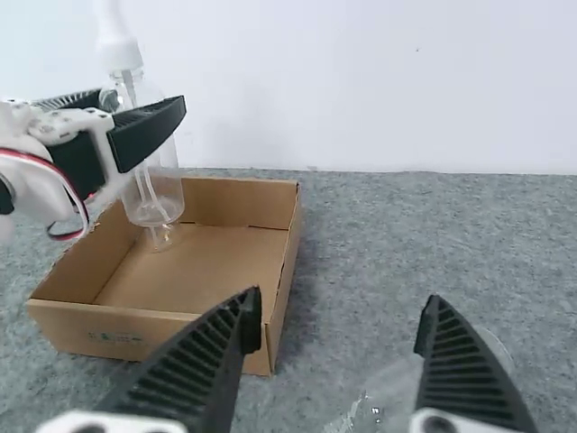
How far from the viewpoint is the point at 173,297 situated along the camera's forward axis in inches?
15.68

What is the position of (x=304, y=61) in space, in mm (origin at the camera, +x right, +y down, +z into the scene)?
(10, -195, 510)

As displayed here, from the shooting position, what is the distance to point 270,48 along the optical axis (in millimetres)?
502

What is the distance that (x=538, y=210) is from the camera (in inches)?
18.92

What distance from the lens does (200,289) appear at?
0.40 metres

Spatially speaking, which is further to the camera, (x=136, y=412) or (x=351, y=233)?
(x=351, y=233)

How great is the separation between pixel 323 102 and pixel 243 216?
201 millimetres

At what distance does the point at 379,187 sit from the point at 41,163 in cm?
41.5

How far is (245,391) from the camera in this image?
1.011 feet

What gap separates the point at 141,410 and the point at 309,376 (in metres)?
0.25

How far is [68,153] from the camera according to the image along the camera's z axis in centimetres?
20.4

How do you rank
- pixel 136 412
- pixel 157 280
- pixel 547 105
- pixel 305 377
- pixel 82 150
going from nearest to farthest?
pixel 136 412, pixel 82 150, pixel 305 377, pixel 157 280, pixel 547 105

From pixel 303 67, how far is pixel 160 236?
0.27 m

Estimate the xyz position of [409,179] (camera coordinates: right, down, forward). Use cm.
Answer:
(15.3, -5.1, 55.0)

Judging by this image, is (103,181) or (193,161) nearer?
(103,181)

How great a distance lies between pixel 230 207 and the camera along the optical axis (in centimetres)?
44.7

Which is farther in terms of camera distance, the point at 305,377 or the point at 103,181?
the point at 305,377

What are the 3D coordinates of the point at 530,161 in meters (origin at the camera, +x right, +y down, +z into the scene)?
(0.326, -0.077, 0.568)

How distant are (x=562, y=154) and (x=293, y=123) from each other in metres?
0.37

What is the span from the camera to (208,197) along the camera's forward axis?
44.3cm

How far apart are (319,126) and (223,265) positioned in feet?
0.82

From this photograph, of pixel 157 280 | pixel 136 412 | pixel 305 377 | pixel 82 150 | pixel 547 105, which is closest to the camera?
pixel 136 412

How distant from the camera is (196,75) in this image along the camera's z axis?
1.745ft
